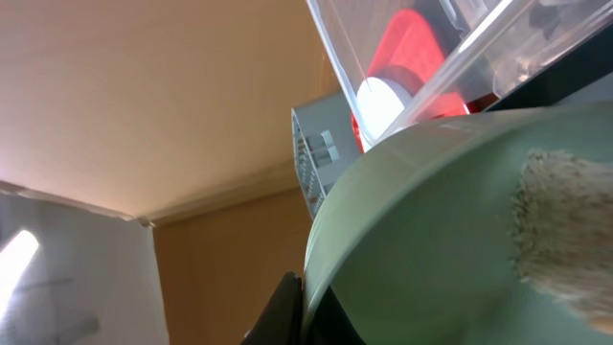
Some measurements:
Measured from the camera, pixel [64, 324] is 221.1cm away.
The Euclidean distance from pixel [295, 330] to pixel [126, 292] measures 273.6cm.
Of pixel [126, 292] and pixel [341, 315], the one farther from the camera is pixel [126, 292].
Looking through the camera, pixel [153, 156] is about 78.4cm away.
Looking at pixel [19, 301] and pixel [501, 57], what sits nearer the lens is pixel [501, 57].
